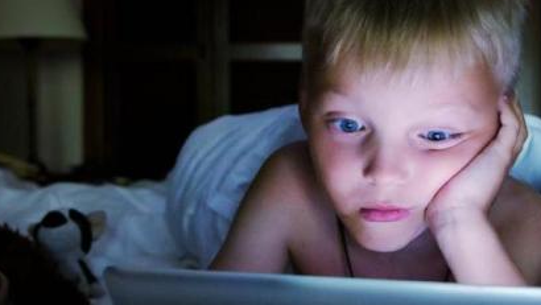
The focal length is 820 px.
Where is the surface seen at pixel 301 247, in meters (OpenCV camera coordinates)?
(0.03, 0.10, 0.85)

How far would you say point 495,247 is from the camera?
2.28ft

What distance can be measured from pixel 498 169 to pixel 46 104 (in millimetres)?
2790

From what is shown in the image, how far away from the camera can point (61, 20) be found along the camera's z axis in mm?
2712

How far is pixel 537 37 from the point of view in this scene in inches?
122

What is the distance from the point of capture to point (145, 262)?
1.33 m

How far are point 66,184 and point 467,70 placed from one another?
48.7 inches

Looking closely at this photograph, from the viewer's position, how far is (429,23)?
0.69 metres

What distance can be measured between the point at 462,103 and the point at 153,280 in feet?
1.09

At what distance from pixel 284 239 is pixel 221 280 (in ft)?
1.23

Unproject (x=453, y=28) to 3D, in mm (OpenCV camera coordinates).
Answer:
(157, -107, 694)

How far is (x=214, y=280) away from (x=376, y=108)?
10.6 inches

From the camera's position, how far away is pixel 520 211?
2.56 ft

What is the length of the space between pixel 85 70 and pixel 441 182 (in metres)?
2.71

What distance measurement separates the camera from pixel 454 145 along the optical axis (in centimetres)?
70

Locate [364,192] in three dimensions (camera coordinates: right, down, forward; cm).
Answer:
(8, 3, 70)

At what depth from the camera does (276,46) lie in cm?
316

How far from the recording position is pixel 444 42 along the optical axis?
0.69 meters
